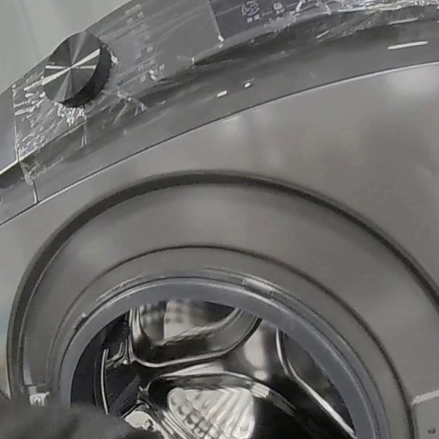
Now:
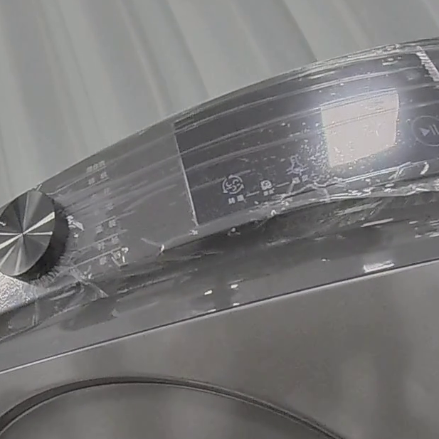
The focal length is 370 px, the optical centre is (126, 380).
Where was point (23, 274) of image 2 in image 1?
[72, 100]
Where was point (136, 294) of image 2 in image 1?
[172, 104]
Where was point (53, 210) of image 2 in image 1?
[98, 47]
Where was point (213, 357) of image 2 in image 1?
[241, 149]
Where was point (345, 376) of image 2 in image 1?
[356, 158]
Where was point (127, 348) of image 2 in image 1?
[166, 152]
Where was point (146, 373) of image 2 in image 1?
[183, 171]
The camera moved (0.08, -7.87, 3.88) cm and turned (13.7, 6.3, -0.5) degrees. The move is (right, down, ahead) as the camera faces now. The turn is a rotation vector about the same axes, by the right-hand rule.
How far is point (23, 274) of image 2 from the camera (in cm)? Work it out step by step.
Same point in image 1: (72, 100)
Lens distortion: too large to triangulate
Depth ~ 22.8 cm
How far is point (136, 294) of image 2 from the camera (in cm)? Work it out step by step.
Same point in image 1: (172, 104)
Lens distortion: too large to triangulate
Depth ~ 21.1 cm
